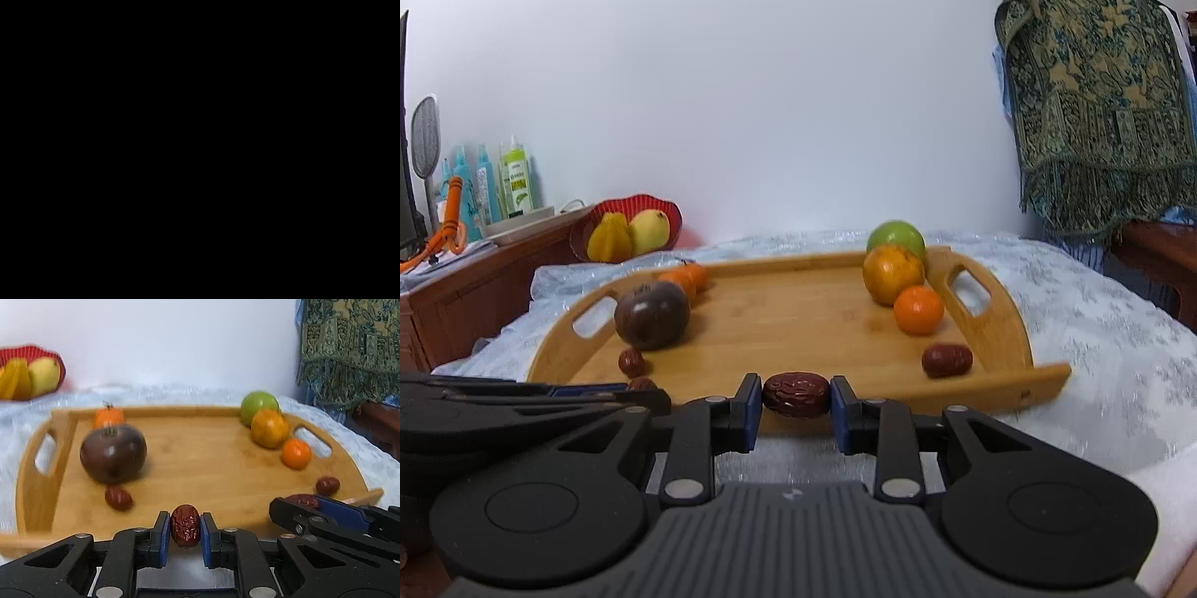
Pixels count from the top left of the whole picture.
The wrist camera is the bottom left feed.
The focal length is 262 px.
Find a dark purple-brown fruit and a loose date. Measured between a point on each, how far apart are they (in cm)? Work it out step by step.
Dark purple-brown fruit: at (113, 455), depth ≈ 22.1 cm
Loose date: at (118, 497), depth ≈ 20.4 cm
Gap across the image ≈ 3.5 cm
Depth gap = 22.1 − 20.4 = 1.7 cm
Total distance = √(gap across the image² + depth gap²) = √(3.5² + 1.7²) = 3.9 cm
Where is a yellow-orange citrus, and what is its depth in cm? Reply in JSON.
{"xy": [269, 428], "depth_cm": 31.1}
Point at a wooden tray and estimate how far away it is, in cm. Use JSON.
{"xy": [189, 458], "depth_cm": 29.5}
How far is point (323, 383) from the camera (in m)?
0.642
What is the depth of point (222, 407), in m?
0.414
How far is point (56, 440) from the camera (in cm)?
28.4
